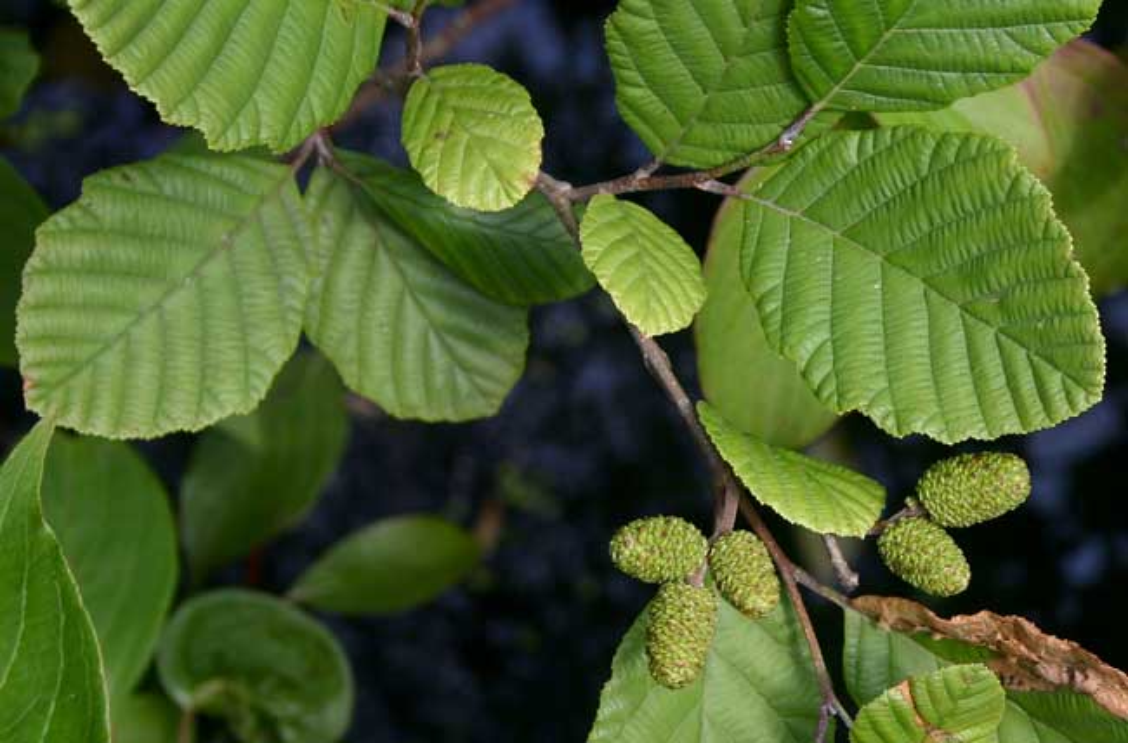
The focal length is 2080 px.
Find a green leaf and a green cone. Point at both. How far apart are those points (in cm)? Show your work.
Green leaf: at (922, 283), depth ~ 31.7 cm
Green cone: at (974, 488), depth ~ 31.6 cm
Offset across the image ~ 3.2 cm
Depth offset = 31.7 - 31.6 = 0.1 cm
Total distance = sqrt(offset across the image**2 + depth offset**2) = sqrt(3.2**2 + 0.1**2) = 3.2 cm
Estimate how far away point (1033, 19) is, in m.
0.307
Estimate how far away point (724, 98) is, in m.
0.323
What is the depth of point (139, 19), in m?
0.307
